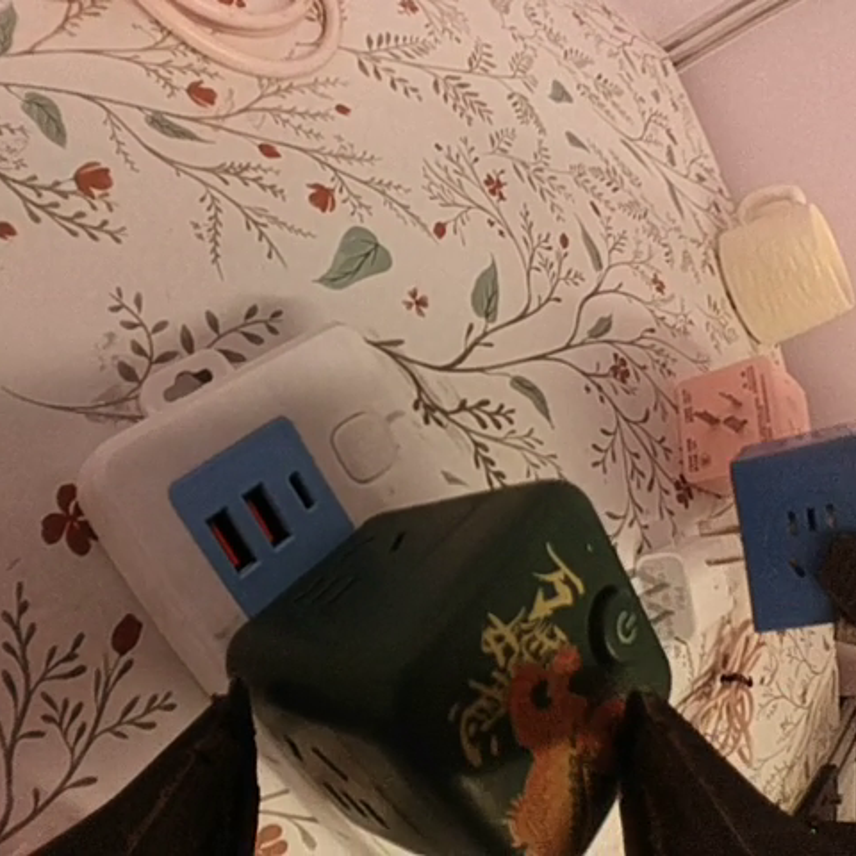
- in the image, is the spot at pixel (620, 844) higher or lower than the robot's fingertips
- lower
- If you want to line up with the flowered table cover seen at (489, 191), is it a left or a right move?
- right
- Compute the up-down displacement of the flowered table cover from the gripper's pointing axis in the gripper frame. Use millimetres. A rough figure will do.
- up 68 millimetres
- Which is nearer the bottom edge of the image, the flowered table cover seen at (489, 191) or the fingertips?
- the fingertips
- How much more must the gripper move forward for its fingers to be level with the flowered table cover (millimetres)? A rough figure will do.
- 212 millimetres
